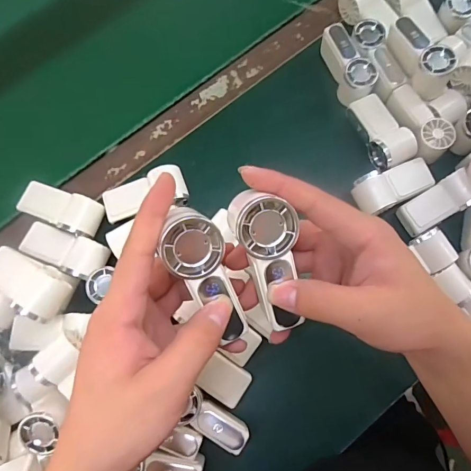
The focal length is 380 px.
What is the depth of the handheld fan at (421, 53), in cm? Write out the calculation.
Endpoints: (390, 28), (447, 85)
Actual span ≈ 9.2 cm
Span in pixels = sqrt((447 - 390)^2 + (85 - 28)^2) = 81 px
Distance = focal length * actual span / span in pixels = 380 * 9.2 / 81 = 43.2 cm
